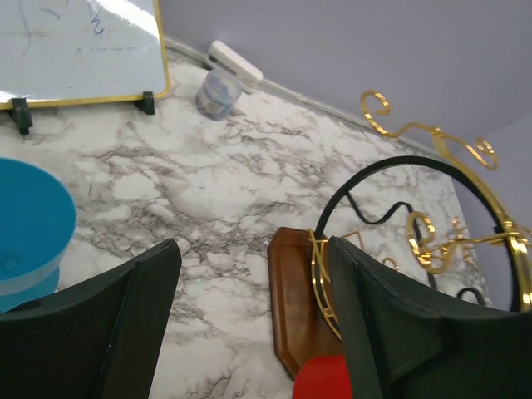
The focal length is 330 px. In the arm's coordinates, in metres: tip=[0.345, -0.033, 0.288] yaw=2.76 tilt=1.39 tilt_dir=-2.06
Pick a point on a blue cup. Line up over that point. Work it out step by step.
Blue cup: pixel (25, 233)
Spot straight below the gripper: (129, 321)
Offset right in the image ≈ -0.109 m
Offset up in the image ≈ 0.052 m
Image right, in the arm's axes = (cos(yaw), sin(yaw)) = (cos(2.76), sin(2.76)) = (-0.928, 0.372)
Image up, in the arm's axes = (-sin(yaw), cos(yaw)) = (-0.372, -0.928)
Move = offset right × image right + offset up × image up = -0.109 × (-0.928, 0.372) + 0.052 × (-0.372, -0.928) = (0.082, -0.089) m
Target = tip + move = (0.345, -0.033) + (0.082, -0.089) = (0.427, -0.122) m
Distance to move = √(0.082² + (-0.089)²) = 0.121 m
Lined up already (within 0.02 m)? 0.121 ≥ 0.02, so no
